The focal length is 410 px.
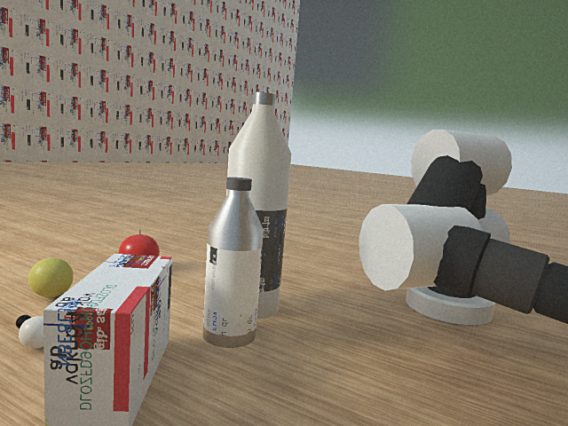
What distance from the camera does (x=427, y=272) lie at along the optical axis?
459mm

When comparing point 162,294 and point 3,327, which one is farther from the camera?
point 3,327

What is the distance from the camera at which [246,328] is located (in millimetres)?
500

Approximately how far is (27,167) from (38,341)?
229.5 centimetres

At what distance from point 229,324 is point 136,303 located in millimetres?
169

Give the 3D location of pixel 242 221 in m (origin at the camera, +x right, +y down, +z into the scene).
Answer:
(-0.048, 0.010, 0.479)

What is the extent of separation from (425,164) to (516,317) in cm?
29.0

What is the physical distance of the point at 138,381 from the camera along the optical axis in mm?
363

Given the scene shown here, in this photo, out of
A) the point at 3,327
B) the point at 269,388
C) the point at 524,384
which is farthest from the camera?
the point at 3,327

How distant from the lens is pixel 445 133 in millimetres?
616

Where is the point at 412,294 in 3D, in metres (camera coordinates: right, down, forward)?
(0.205, 0.130, 0.664)

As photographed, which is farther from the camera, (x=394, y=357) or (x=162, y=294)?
(x=394, y=357)

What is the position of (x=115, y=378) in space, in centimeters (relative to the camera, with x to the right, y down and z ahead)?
(-13.4, 13.2, 33.0)

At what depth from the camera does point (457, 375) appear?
18.69 inches

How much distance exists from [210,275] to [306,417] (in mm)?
192

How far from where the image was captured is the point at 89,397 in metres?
0.331

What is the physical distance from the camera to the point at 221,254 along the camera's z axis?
479 mm

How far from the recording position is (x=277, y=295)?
0.601 meters

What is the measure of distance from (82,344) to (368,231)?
33.4 cm

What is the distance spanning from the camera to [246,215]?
1.587ft

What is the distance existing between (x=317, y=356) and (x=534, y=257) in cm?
26.0

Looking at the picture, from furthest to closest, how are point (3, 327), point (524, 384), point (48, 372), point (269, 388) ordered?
1. point (3, 327)
2. point (524, 384)
3. point (269, 388)
4. point (48, 372)

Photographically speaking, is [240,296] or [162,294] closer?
[162,294]
